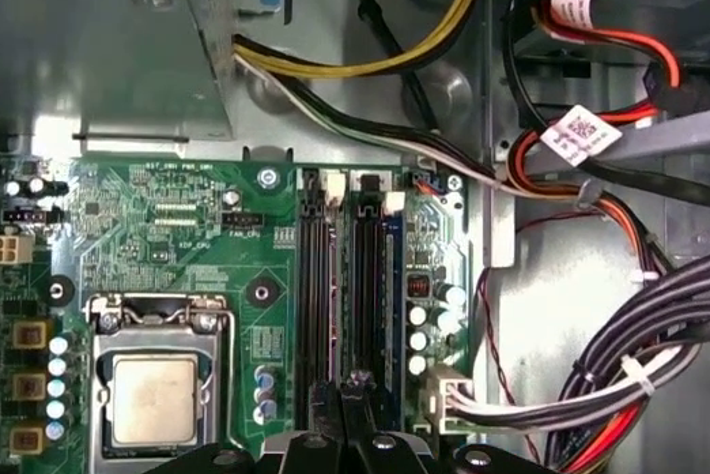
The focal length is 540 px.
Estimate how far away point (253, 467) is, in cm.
10.0
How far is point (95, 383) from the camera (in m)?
0.19
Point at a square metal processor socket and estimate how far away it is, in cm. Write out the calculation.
Pixel: (154, 387)
Edges: (153, 354), (153, 444)
Apparent size = 444 - 354 = 90 px
Actual size ≈ 3.2 cm
Depth = focal length * actual size / apparent size = 540 * 3.2 / 90 = 19.2 cm
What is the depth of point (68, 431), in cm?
19.2
